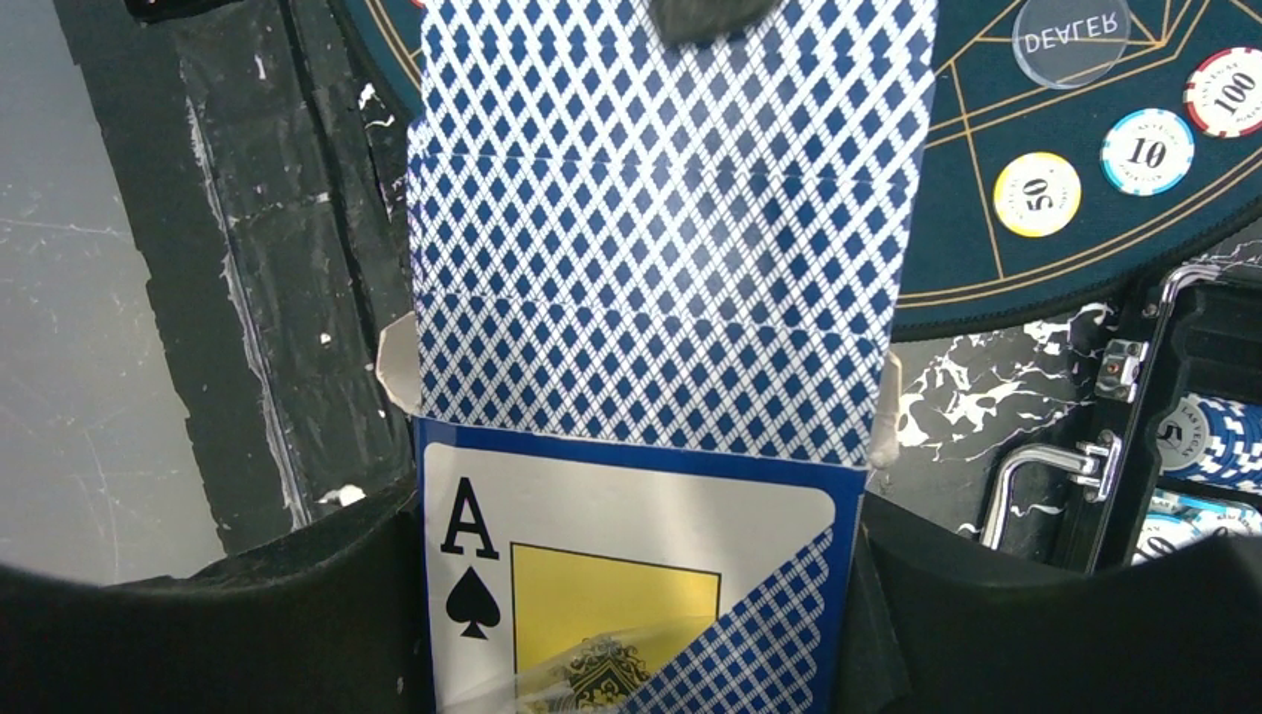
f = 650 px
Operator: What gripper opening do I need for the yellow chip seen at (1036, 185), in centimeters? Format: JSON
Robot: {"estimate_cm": 4.1}
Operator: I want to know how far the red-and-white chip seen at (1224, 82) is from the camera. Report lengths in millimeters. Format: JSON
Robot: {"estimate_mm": 298}
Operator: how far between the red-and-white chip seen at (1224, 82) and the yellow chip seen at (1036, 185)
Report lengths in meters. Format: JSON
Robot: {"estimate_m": 0.092}
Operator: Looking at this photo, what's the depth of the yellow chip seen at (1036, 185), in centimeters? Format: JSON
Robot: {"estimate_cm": 31.0}
